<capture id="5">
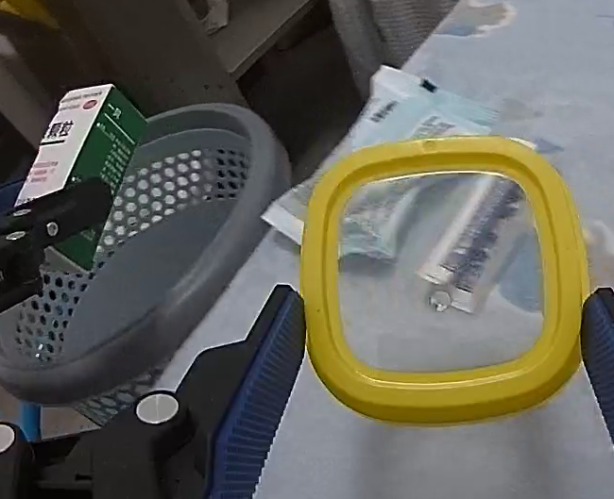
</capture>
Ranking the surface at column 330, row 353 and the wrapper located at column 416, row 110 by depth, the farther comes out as the wrapper located at column 416, row 110.
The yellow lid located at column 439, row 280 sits 23.4 centimeters from the camera.
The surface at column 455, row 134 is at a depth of 27.3 centimeters.
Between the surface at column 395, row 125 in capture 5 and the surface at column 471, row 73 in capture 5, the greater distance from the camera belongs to the surface at column 471, row 73 in capture 5.
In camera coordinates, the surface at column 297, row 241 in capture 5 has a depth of 30.4 centimeters.
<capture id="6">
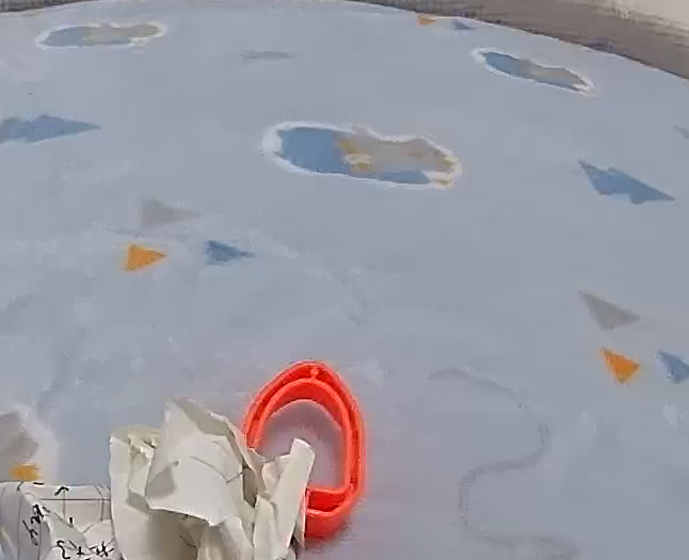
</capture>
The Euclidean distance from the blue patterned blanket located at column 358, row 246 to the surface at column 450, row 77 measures 19.9 centimeters.
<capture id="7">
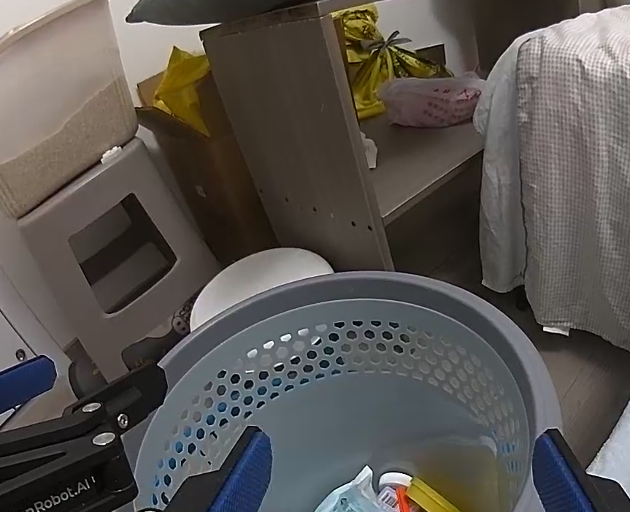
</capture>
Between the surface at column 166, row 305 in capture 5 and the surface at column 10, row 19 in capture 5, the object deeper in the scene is the surface at column 10, row 19 in capture 5.
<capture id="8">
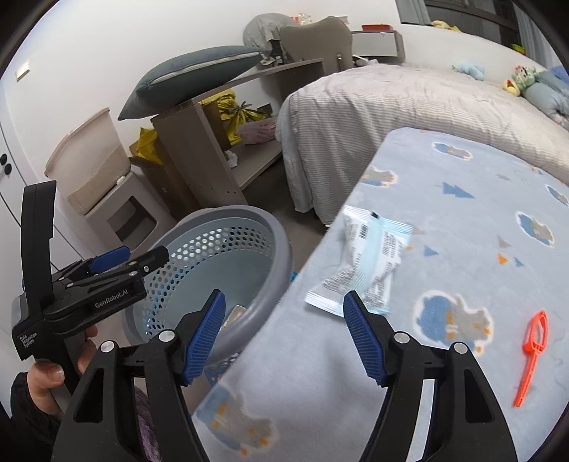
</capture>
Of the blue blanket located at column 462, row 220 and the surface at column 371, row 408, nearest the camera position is the surface at column 371, row 408.
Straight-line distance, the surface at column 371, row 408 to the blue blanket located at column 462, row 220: 23.4 centimeters.
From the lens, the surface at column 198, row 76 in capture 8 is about 40.3 centimeters away.
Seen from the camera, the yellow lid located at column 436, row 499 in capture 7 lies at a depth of 34.9 centimeters.
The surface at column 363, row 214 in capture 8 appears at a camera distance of 20.9 centimeters.
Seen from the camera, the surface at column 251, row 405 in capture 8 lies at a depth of 14.1 centimeters.
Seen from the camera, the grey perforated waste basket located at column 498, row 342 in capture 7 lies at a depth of 23.8 centimeters.
